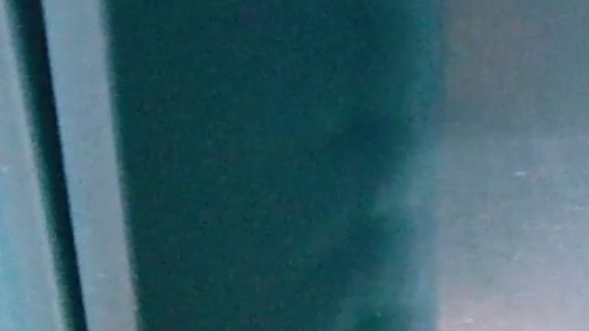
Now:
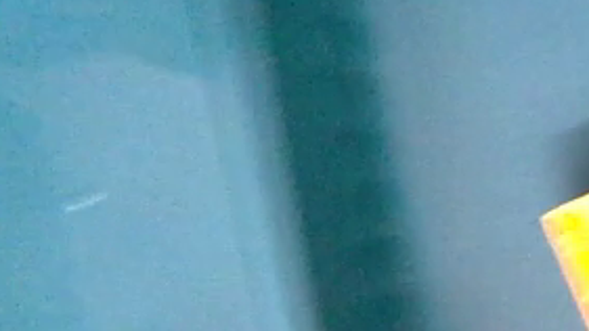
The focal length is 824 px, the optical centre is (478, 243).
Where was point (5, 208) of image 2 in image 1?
out of view
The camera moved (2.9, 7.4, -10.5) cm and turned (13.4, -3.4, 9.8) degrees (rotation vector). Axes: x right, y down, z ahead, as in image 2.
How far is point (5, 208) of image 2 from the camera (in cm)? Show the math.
In image 1: out of view, so can't triangulate
Depth by eye ≈ 26.0 cm
